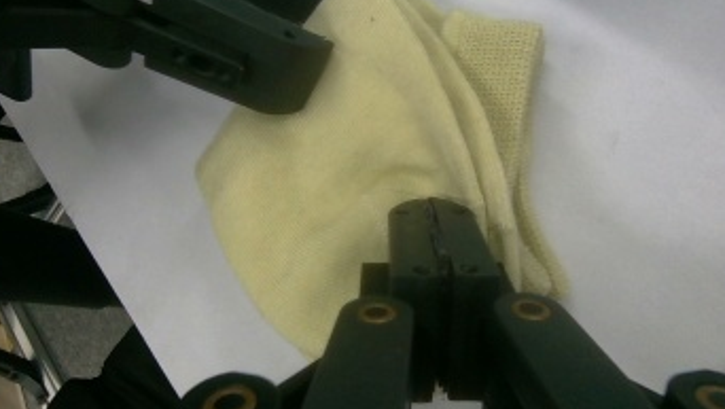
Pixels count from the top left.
distance from the surface at [641, 64] to the surface at [484, 384] (mm)? A rough figure will do. Spell it out. eighty-five millimetres
How far apart, point to point, are the surface at [60, 329] and the surface at [30, 382] (mm)? A rough figure will do. Spell it out. one hundred twenty-one millimetres
Tell me the distance between the surface at [83, 301] and the surface at [539, 338]. Measure in mm. A rough figure will do. Spell it out. three hundred ninety-nine millimetres
What's the z-distance of the surface at [83, 301] from the camera (mm)? A rough figure will do. Spell it out. three hundred seventy millimetres
what is distance of the surface at [60, 329] to the camera
Measure in mm. A rough figure will do. Spell it out. one thousand one hundred fourteen millimetres
